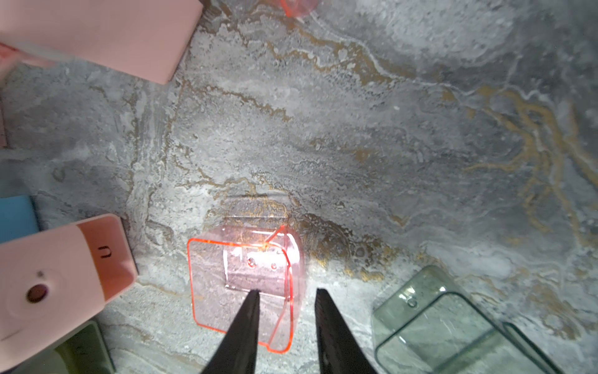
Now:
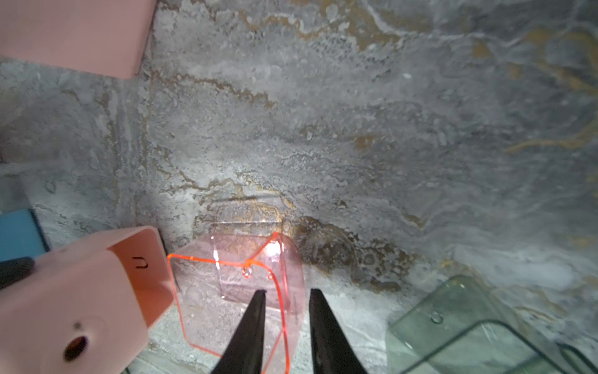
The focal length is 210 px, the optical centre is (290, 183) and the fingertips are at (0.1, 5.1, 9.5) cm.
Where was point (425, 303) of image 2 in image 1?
[403, 290]
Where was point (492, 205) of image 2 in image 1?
[455, 210]
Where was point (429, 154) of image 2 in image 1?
[410, 168]
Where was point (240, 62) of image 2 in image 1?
[265, 82]
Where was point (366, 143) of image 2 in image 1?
[363, 156]
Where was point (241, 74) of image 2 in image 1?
[264, 91]
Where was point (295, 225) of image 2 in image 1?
[299, 221]
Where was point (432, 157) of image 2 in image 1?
[412, 170]
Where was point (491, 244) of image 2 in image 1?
[454, 241]
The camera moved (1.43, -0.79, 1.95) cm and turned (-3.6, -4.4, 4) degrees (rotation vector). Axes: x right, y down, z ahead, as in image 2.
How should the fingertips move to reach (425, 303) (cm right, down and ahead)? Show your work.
Same point in image 1: (403, 290)
Lens distortion: small
Corrected for the turn = (403, 290) rotated by (3.6, 4.4, -4) degrees = (428, 270)
Disparity in y = 270 − 303 = -33 px
Pixels from centre = 270 − 183 = 87 px
Depth = (focal length × move down − pixels from centre × move ahead) ÷ disparity = (210 × (-0.79) − 87 × 1.95) ÷ (-33) = (-165.9 − 169.65) ÷ (-33) = -335.55 ÷ (-33) = 10.2 cm
Right of the camera ≈ 6.6 cm
Down from the camera ≈ 5.5 cm
Offset = (right, down, depth) − fingertips = (6.6, 5.5, 10.2) − (0.1, 5.1, 9.5) = (6.5, 0.4, 0.7) cm
Would the fingertips close on that exact spot? no
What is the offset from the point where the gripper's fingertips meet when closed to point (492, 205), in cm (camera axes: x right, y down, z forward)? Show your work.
Same point in image 1: (455, 210)
Lens distortion: small
Corrected for the turn = (455, 210) rotated by (3.6, 4.4, -4) degrees = (483, 185)
Disparity in y = 185 − 205 = -20 px
Pixels from centre = 185 − 183 = 2 px
Depth = (focal length × move down − pixels from centre × move ahead) ÷ disparity = (210 × (-0.79) − 2 × 1.95) ÷ (-20) = (-165.9 − 3.9) ÷ (-20) = -169.8 ÷ (-20) = 8.5 cm
Right of the camera ≈ 8.3 cm
Down from the camera ≈ 0.8 cm
Offset = (right, down, depth) − fingertips = (8.3, 0.8, 8.5) − (0.1, 5.1, 9.5) = (8.2, -4.3, -1.0) cm
Would the fingertips close on that exact spot? no
